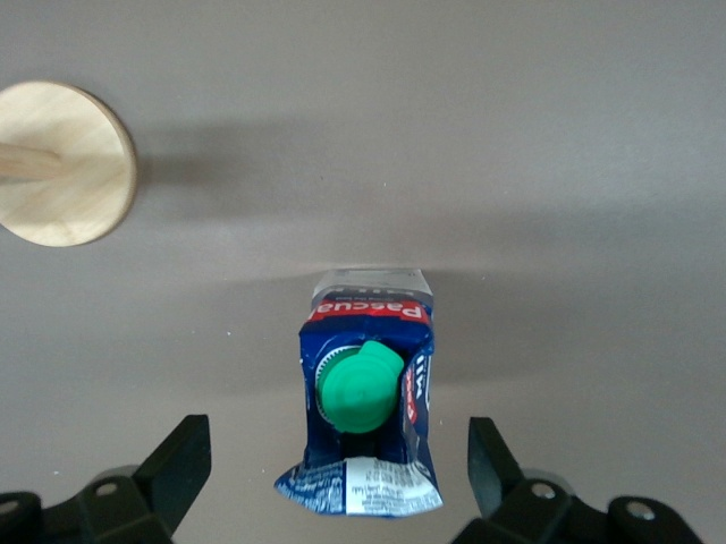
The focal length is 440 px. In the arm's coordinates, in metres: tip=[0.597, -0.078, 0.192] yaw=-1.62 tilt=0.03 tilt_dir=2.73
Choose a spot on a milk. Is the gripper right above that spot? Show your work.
Milk: pixel (365, 397)
Going straight down, the gripper lands at: (340, 434)
Error right in the image ≈ 0.010 m
Error up in the image ≈ 0.017 m
Image right, in the arm's axes = (cos(yaw), sin(yaw)) = (cos(-1.62), sin(-1.62)) = (-0.049, -0.999)
Image up, in the arm's axes = (-sin(yaw), cos(yaw)) = (0.999, -0.049)
Move = error right × image right + error up × image up = 0.010 × (-0.049, -0.999) + 0.017 × (0.999, -0.049) = (0.016, -0.011) m
Target = tip + move = (0.597, -0.078) + (0.016, -0.011) = (0.613, -0.089) m
Length of the move = √(0.016² + (-0.011)²) = 0.019 m
Lined up (within 0.02 m)? 0.019 < 0.02, so yes
